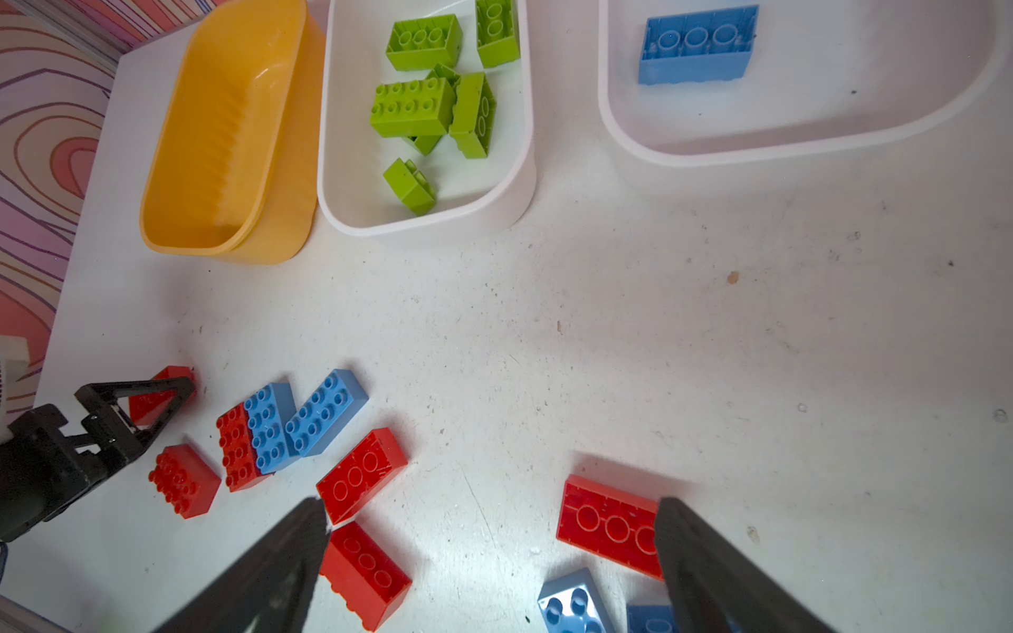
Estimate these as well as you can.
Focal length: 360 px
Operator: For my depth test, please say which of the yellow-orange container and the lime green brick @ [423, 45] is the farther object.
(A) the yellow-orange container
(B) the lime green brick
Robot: (A)
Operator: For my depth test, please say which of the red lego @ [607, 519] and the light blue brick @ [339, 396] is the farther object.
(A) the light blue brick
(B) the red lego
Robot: (A)
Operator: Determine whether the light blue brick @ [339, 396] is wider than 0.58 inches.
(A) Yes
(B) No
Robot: (A)
